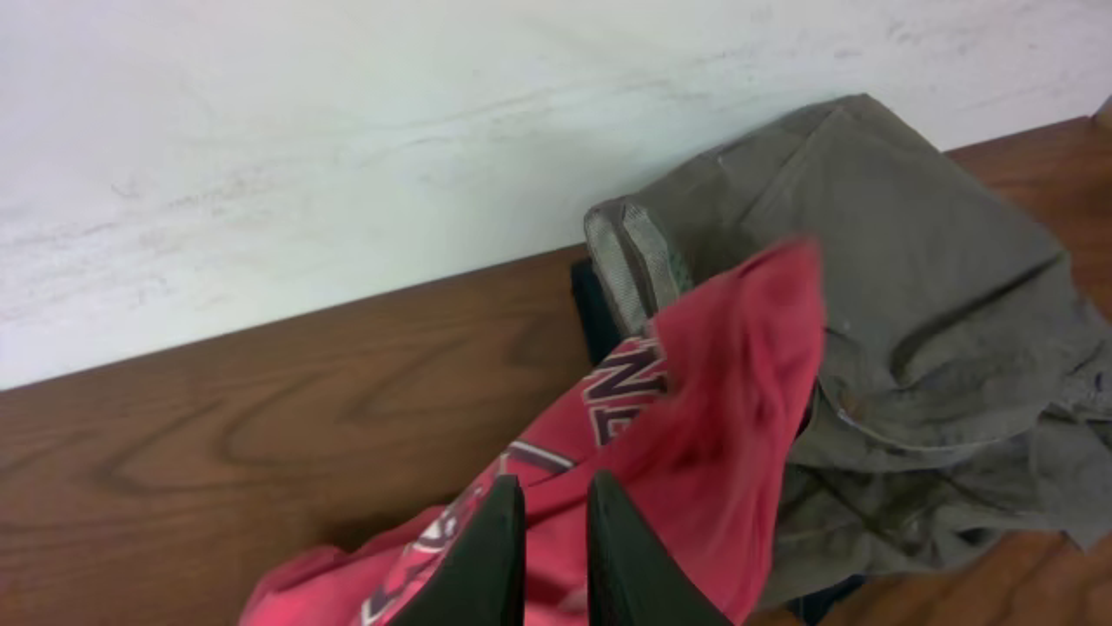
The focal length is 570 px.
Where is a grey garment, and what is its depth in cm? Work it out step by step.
Location: (966, 336)
Edge pixels: (759, 130), (983, 548)
Apparent span = √((983 − 759)² + (548 − 130)²) = 474 px
Real span ≈ 25.9 cm
Depth = focal length × real span / apparent span = 570 × 25.9 / 474 = 31.1 cm
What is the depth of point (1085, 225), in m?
0.448
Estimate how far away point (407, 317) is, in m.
0.479
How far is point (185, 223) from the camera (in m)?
0.390
